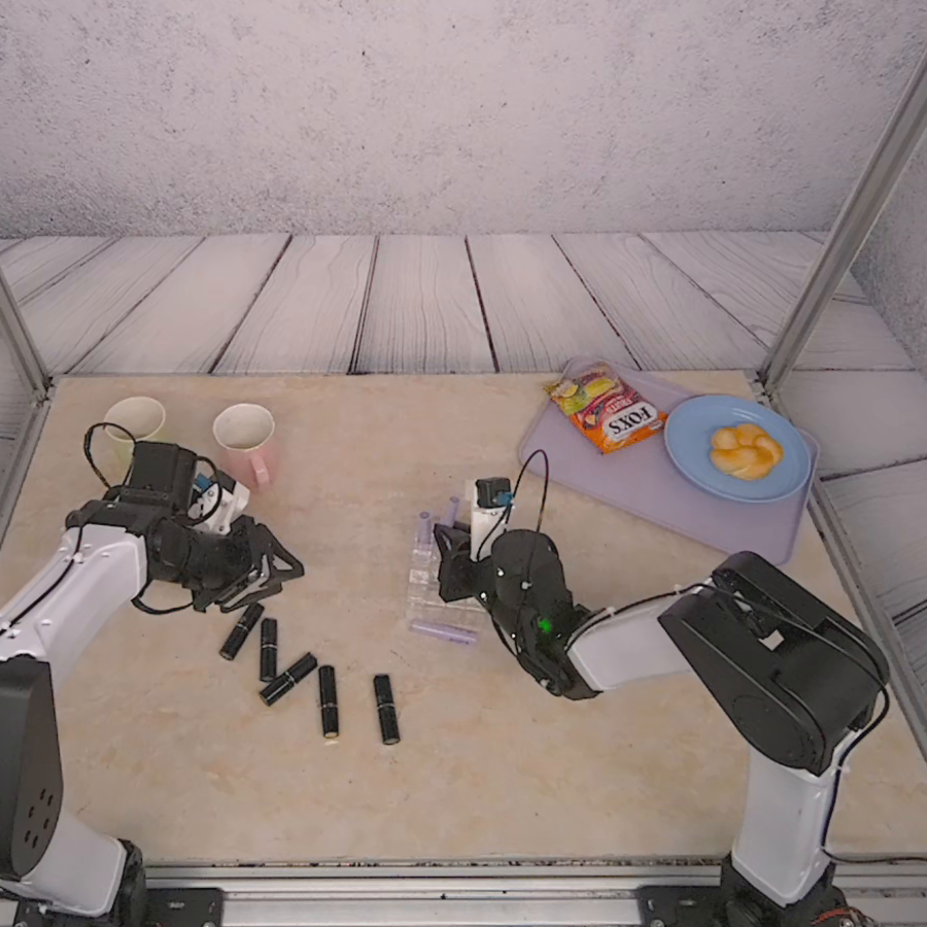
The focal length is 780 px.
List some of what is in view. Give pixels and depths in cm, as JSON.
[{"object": "black lipstick", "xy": [386, 705], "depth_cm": 88.2}, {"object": "orange snack packet", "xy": [613, 416], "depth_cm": 113.5}, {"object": "bread roll", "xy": [745, 451], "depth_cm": 108.9}, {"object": "blue plate", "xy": [727, 446], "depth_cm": 109.7}]
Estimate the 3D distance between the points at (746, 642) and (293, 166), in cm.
76.6
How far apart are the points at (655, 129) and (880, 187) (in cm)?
30.2
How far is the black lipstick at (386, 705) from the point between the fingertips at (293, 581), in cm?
17.8
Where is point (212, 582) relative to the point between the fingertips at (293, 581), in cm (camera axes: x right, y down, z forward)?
-7.2, -1.6, -9.0
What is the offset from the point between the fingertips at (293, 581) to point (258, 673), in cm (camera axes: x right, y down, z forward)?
-4.6, 11.8, 5.1
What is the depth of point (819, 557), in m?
1.023
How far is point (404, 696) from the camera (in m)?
0.904
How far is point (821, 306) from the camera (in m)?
1.134
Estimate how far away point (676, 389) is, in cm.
121.5
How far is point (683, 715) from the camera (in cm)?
88.8
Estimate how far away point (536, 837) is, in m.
0.810
